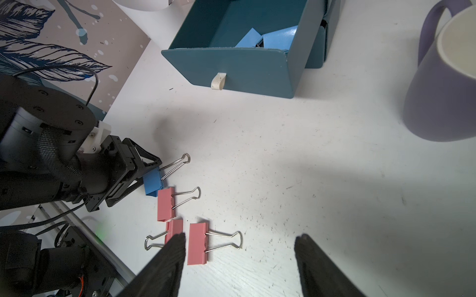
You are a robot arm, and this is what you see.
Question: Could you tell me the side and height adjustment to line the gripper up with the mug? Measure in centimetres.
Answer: right 17.7 cm / up 5.4 cm

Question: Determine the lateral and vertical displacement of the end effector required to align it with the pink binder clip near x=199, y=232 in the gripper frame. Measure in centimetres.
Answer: left 6.1 cm / down 13.2 cm

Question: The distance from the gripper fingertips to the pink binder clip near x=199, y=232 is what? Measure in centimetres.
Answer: approximately 18.1 cm

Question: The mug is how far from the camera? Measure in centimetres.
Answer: approximately 15.5 cm

